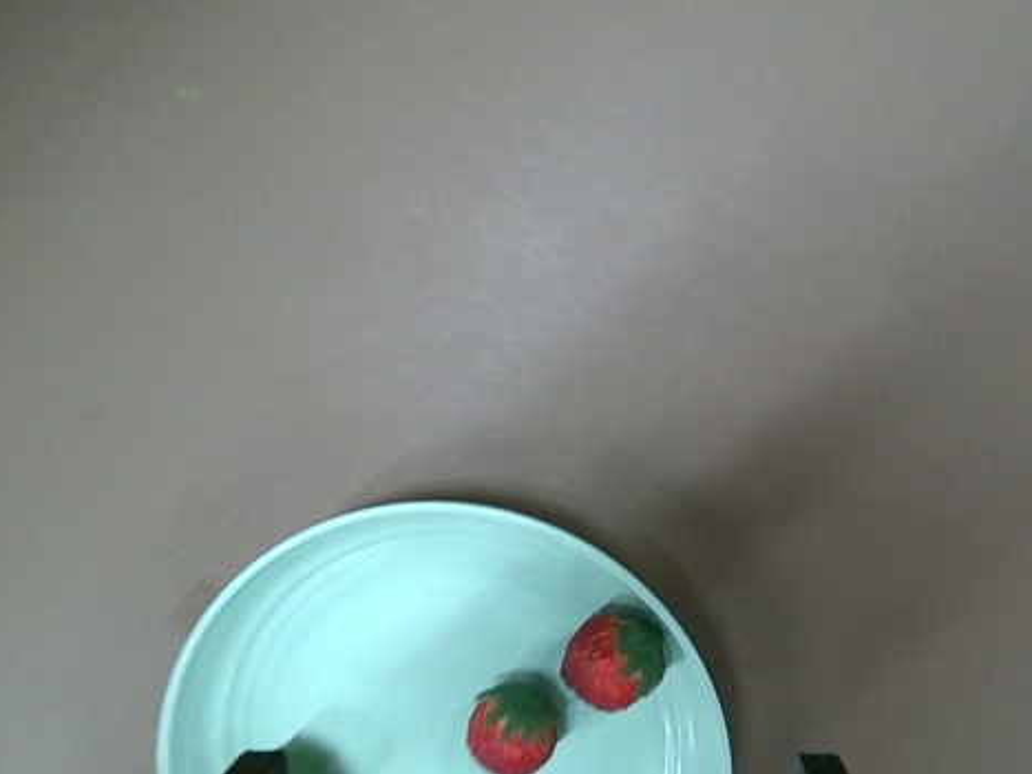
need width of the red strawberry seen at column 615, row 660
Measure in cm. In reality, the red strawberry seen at column 615, row 660 is 3.5 cm wide.
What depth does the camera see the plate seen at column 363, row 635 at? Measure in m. Measured from the camera, the plate seen at column 363, row 635 is 0.303 m away.
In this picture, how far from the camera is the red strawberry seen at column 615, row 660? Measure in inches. Measured from the camera, the red strawberry seen at column 615, row 660 is 10.8 in away.
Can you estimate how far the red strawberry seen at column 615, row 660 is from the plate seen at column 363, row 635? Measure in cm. Measured point to point, the plate seen at column 363, row 635 and the red strawberry seen at column 615, row 660 are 9.3 cm apart.
